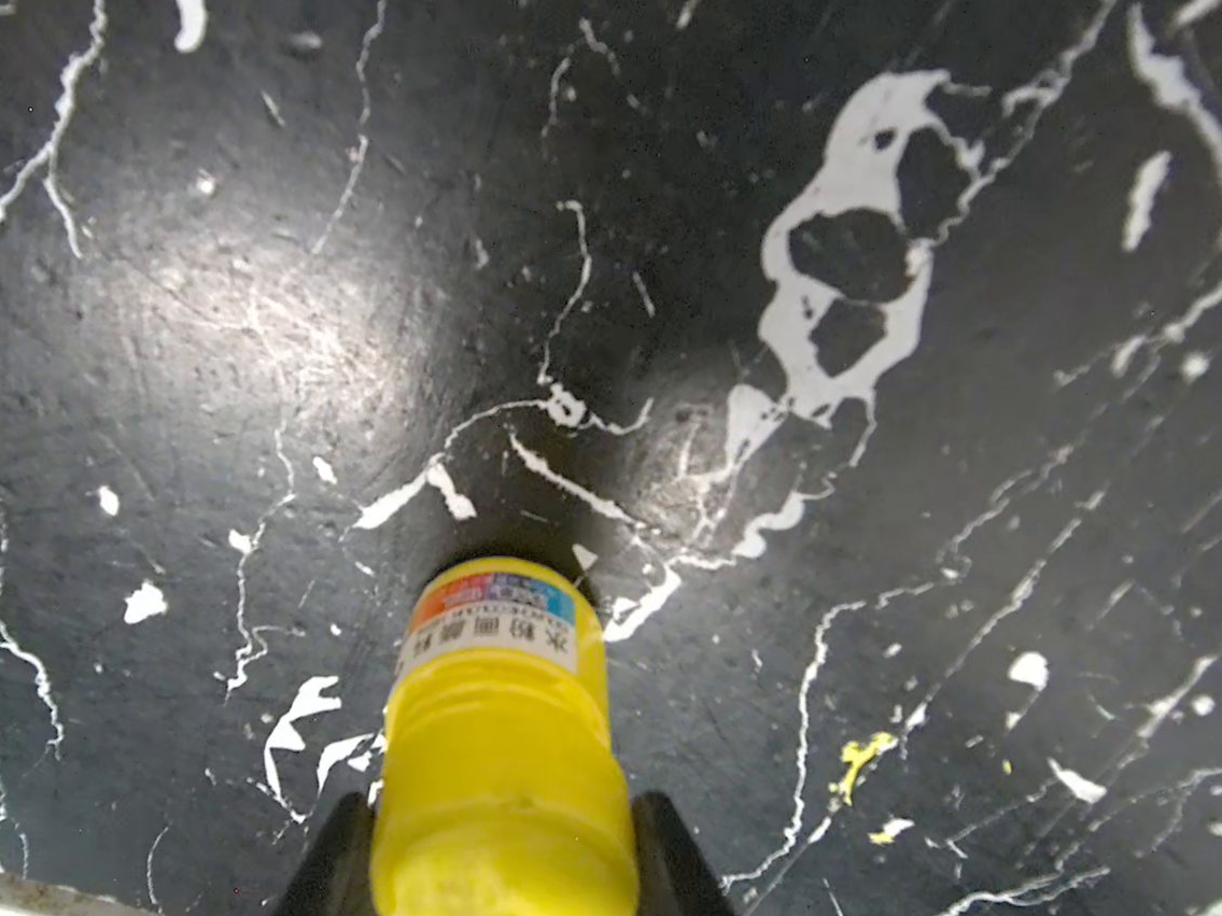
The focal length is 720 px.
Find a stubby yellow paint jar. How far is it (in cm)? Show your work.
Pixel: (504, 847)
Opposite edges: (384, 779), (613, 758)
Apparent span = √((613 − 384)² + (779 − 758)²) = 230 px
Physical span ≈ 2.7 cm
Depth = focal length × physical span / apparent span = 720 × 2.7 / 230 = 8.5 cm
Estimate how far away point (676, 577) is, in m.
0.119
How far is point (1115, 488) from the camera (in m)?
0.108
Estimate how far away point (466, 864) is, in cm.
7.8
